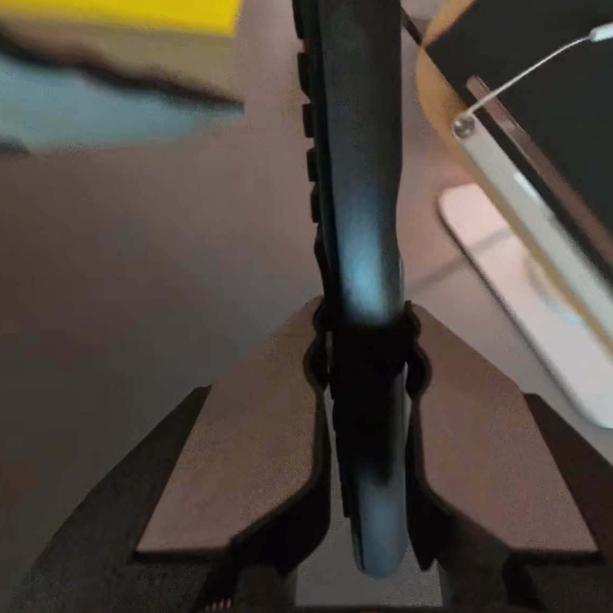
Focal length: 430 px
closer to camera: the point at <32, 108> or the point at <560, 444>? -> the point at <560, 444>
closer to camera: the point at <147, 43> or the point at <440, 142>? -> the point at <147, 43>
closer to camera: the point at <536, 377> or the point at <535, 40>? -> the point at <535, 40>
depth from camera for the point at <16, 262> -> 23.4 cm
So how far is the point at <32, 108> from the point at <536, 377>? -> 29.7 cm
